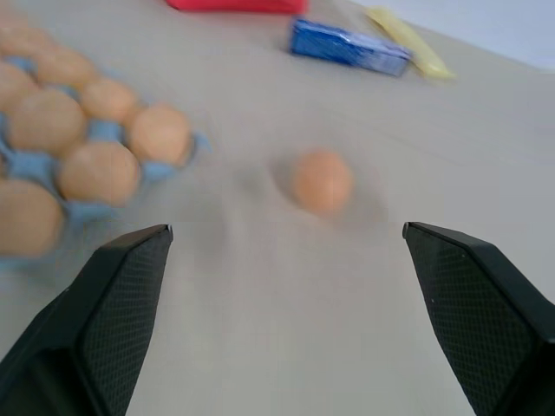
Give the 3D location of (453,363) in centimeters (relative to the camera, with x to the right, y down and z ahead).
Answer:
(4.1, 3.6, 7.7)

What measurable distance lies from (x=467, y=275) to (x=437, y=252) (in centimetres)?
1.4

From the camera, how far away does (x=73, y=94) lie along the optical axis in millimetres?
239

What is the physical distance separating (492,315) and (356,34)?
0.419 meters

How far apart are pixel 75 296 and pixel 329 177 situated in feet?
0.534

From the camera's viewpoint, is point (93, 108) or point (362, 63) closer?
point (93, 108)

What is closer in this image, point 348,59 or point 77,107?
point 77,107

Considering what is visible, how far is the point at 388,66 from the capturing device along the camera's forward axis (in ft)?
1.412

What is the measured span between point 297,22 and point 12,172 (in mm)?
331

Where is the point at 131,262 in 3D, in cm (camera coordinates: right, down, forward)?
(-3.0, 1.2, 7.3)

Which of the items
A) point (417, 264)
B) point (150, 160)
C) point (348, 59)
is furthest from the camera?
point (348, 59)

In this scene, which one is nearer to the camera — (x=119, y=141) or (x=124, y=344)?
(x=124, y=344)

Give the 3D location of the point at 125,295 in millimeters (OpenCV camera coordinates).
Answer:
(-30, 18, 69)

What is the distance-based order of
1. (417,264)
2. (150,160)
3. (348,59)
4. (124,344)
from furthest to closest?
1. (348,59)
2. (150,160)
3. (417,264)
4. (124,344)

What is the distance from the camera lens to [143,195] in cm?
21.7

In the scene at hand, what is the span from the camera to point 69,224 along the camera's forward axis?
0.187 meters

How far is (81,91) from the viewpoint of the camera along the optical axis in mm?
241

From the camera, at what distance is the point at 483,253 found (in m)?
0.072

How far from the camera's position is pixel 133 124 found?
0.738 ft

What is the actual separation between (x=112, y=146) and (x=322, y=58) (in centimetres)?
30.2

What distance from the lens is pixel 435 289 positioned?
0.086 metres

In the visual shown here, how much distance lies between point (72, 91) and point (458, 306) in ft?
0.888

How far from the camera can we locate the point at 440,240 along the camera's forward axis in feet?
0.275
